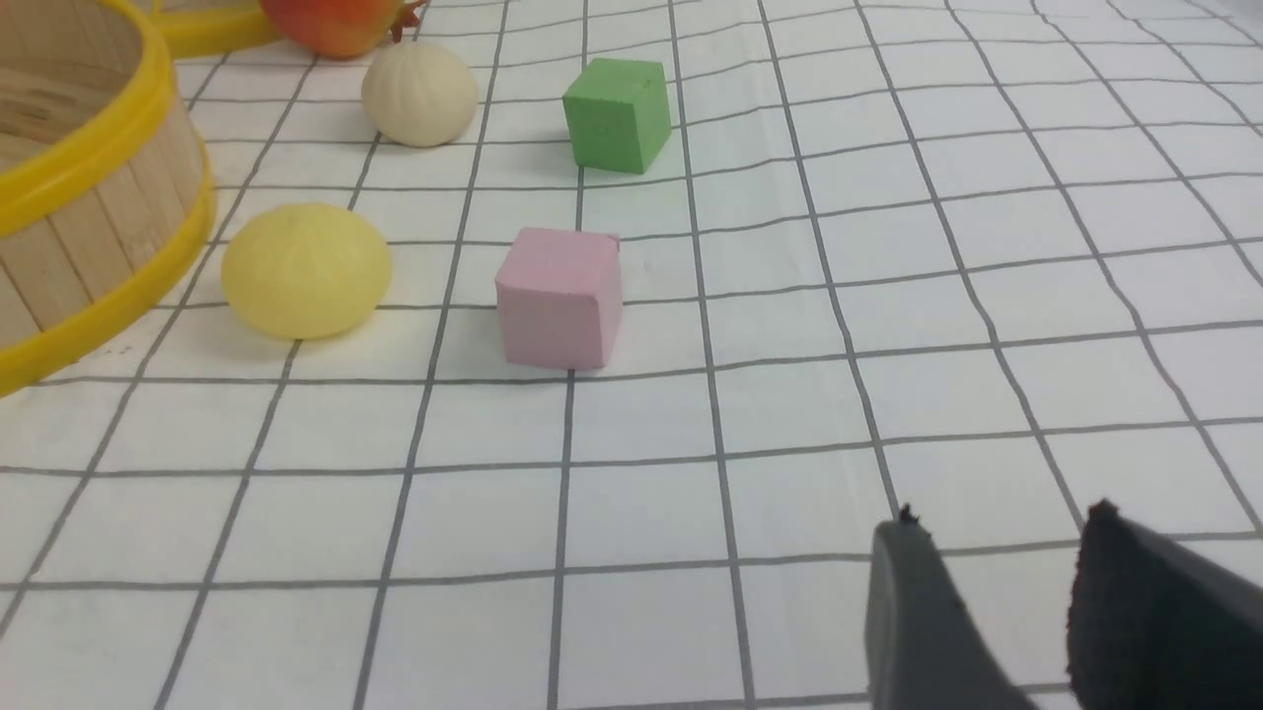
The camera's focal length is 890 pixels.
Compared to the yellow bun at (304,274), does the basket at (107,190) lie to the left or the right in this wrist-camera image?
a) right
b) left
b
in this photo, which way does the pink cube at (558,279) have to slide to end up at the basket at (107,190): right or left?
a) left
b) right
a
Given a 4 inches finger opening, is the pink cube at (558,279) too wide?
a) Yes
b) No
b
